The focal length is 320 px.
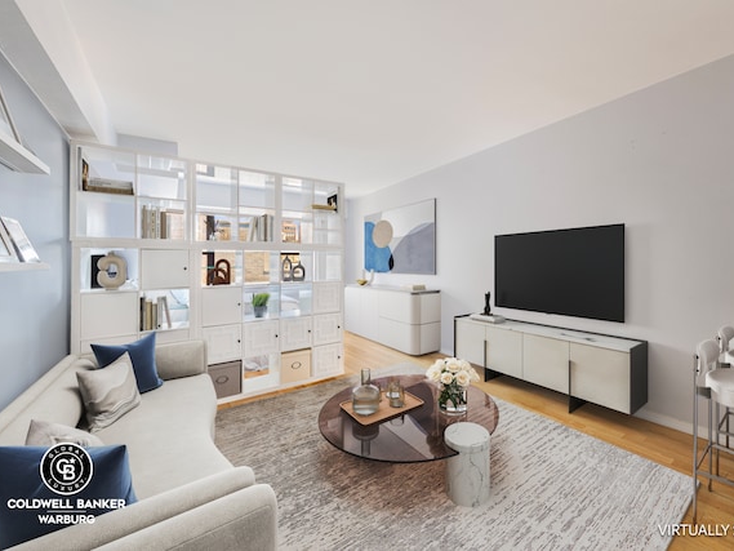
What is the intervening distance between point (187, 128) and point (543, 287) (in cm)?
404

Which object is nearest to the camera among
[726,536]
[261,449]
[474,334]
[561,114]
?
[726,536]

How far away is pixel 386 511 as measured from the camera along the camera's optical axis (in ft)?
5.63

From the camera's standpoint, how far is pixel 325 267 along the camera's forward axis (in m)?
3.74

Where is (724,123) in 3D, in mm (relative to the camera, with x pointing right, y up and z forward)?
(2553, 1084, 2181)

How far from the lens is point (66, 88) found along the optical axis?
1.92 meters

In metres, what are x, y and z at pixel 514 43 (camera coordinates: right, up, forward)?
(0.95, 1.49, 2.02)

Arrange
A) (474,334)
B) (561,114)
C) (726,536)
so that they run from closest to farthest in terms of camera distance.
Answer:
(726,536), (561,114), (474,334)

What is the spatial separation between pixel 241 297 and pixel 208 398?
1.17 meters

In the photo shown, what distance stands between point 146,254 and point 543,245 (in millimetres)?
3727

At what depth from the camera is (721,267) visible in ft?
7.24

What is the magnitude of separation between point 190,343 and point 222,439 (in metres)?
0.77

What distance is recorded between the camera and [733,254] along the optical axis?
2156 millimetres

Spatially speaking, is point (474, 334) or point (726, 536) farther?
point (474, 334)

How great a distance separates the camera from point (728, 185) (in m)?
2.17

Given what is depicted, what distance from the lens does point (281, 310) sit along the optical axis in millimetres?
3446

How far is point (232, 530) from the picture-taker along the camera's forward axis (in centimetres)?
94

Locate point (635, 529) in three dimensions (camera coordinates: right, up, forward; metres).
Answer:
(1.35, -1.27, 1.55)

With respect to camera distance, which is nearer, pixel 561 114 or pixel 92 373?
pixel 92 373

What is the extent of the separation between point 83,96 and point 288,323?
7.71 ft

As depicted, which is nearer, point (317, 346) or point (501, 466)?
point (501, 466)

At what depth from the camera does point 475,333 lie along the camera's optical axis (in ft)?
11.9

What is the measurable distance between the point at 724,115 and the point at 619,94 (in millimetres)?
721
